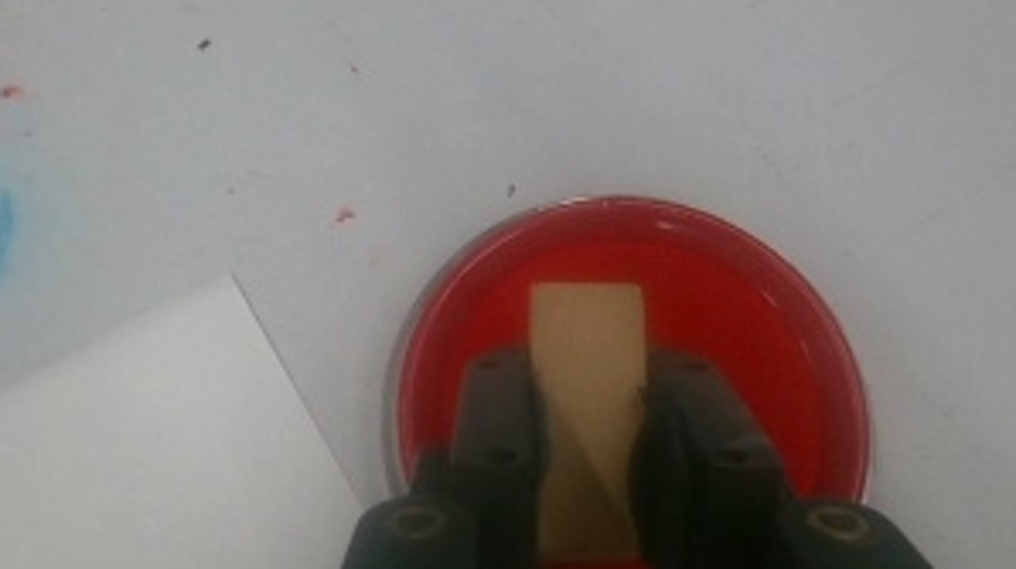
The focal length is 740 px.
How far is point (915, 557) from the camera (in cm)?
6.6
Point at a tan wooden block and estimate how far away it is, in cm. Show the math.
Location: (588, 417)
Endpoints: (588, 284), (588, 560)
Apparent size = 560 - 284 = 276 px
Physical size ~ 3.5 cm
Distance from the camera = focal length * physical size / apparent size = 740 * 3.5 / 276 = 9.4 cm
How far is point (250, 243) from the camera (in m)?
0.139
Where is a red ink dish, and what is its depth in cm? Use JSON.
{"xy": [768, 383], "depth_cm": 12.4}
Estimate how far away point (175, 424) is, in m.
0.128
